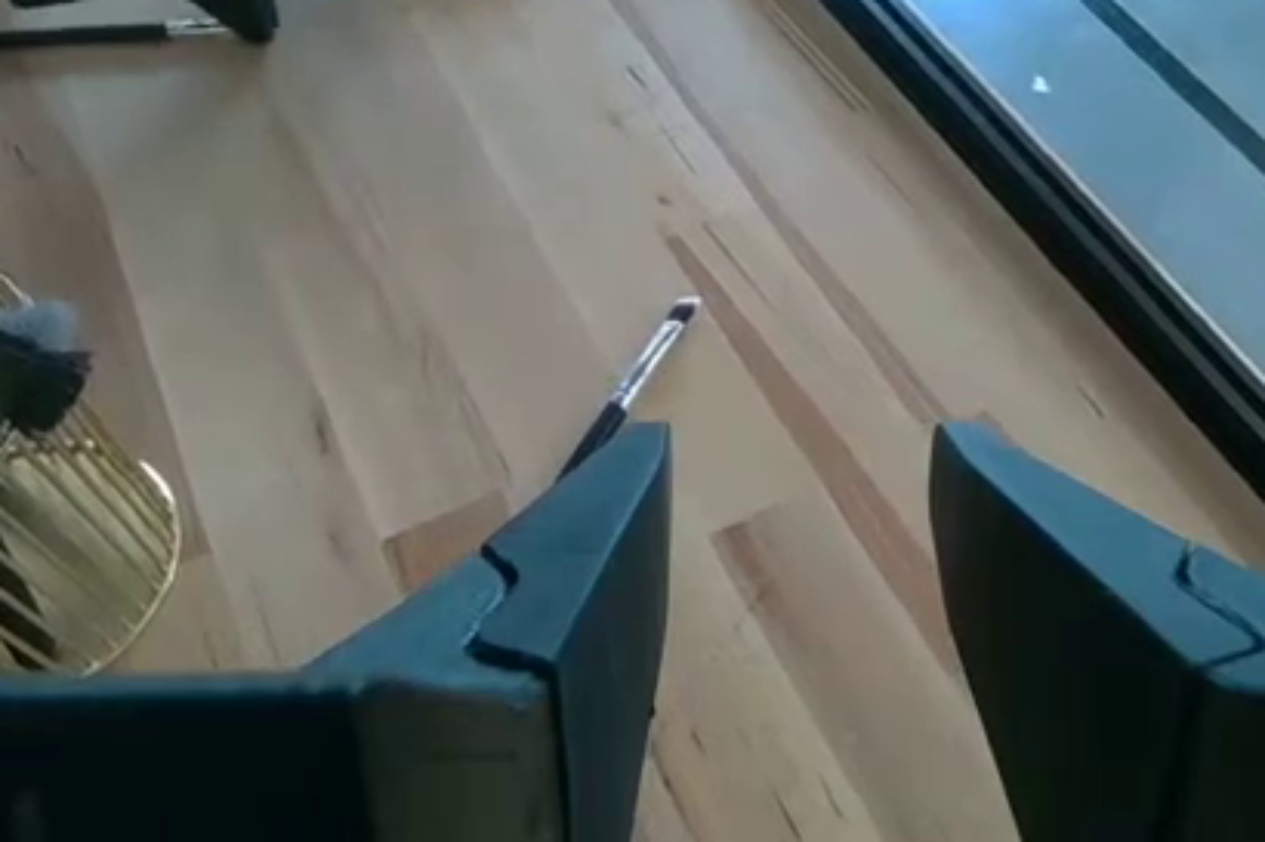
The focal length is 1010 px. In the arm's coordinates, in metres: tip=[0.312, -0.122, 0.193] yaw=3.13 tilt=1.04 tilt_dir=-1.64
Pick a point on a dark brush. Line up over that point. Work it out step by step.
Dark brush: at (26, 35)
Spot straight below the gripper: (683, 833)
Offset right in the picture ≈ -0.274 m
Offset up in the picture ≈ 0.275 m
Picture right, in the arm's axes = (cos(yaw), sin(yaw)) = (cos(3.13), sin(3.13)) = (-1.000, 0.012)
Picture up, in the arm's axes = (-sin(yaw), cos(yaw)) = (-0.012, -1.000)
Move = offset right * picture right + offset up * picture up = -0.274 * (-1.000, 0.012) + 0.275 * (-0.012, -1.000) = (0.271, -0.278) m
Target = tip + move = (0.312, -0.122) + (0.271, -0.278) = (0.583, -0.400) m
Length of the move = sqrt(0.271^2 + (-0.278)^2) = 0.388 m
Already lined up (within 0.02 m)? 0.388 >= 0.02, so no
